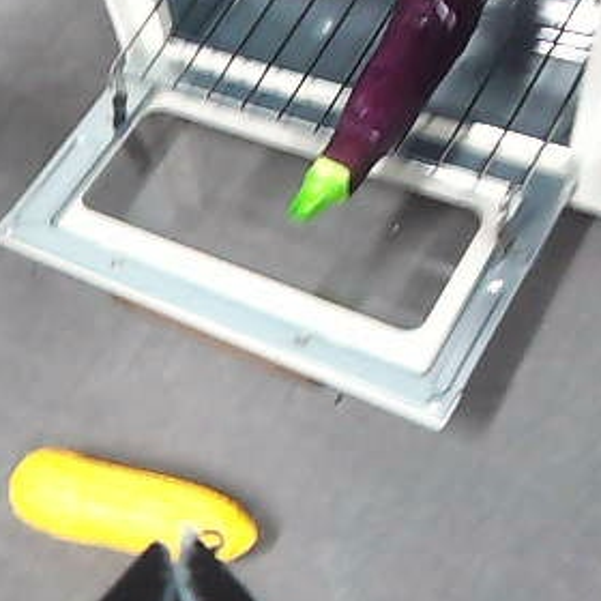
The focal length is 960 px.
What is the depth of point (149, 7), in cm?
58.6
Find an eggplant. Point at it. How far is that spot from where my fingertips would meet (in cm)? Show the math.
Where the fingertips would meet: at (179, 565), depth ≈ 13.4 cm
Eggplant: at (432, 22), depth ≈ 48.3 cm
Forward = object depth - fingertip depth = 48.3 - 13.4 = 34.9 cm
Right of the fingertips ≈ 12.6 cm
Down from the fingertips ≈ -20.3 cm
Straight-line distance = √(forward² + right² + down²) = √(34.9² + 12.6² + (-20.3)²) = 42.3 cm
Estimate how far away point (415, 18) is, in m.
0.484
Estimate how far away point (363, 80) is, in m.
0.486
